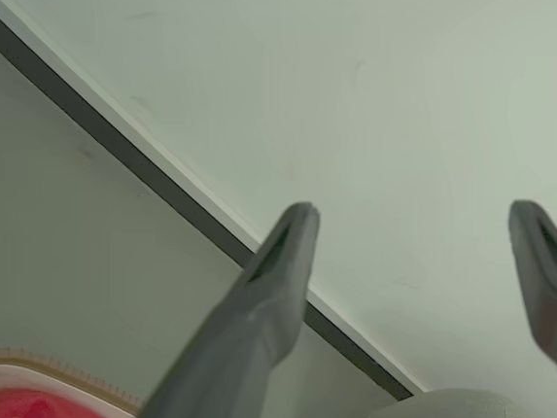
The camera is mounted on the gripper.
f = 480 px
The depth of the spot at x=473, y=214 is 69.5 cm.
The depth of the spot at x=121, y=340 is 65.0 cm.
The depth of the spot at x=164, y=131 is 72.6 cm.
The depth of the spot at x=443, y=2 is 52.8 cm.
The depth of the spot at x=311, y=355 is 88.4 cm.
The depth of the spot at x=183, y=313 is 73.2 cm.
